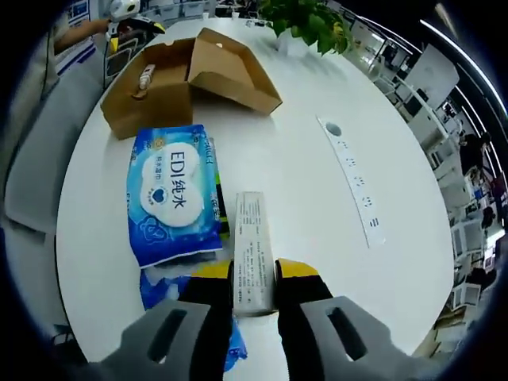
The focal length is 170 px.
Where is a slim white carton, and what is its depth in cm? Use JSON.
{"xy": [253, 252], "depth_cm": 11.4}
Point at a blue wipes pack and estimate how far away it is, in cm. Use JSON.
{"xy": [172, 193], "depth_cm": 16.8}
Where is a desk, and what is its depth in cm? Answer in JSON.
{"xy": [333, 238], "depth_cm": 21.9}
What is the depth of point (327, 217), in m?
0.231
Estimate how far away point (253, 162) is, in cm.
25.0
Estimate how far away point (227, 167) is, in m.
0.240
